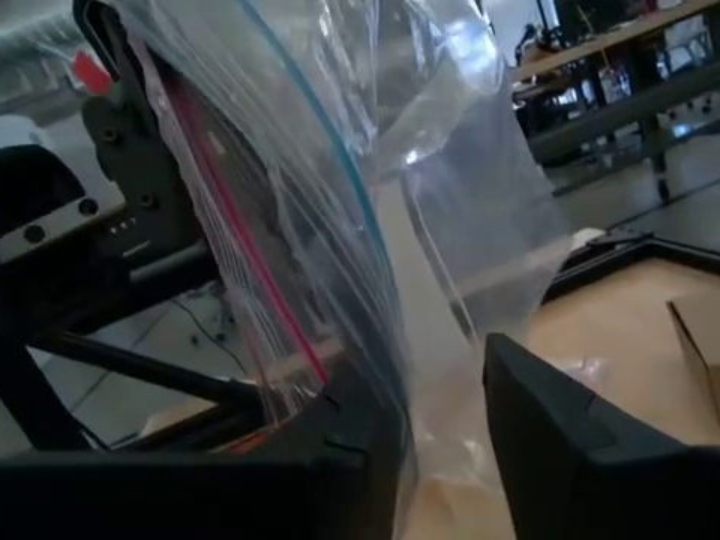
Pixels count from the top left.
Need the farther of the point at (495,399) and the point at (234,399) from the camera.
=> the point at (234,399)
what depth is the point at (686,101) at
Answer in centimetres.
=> 218.4 centimeters
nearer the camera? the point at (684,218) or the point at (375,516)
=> the point at (375,516)
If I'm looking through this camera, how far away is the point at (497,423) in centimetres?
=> 8.8 centimeters
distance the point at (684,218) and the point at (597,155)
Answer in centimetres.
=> 58.6 centimeters
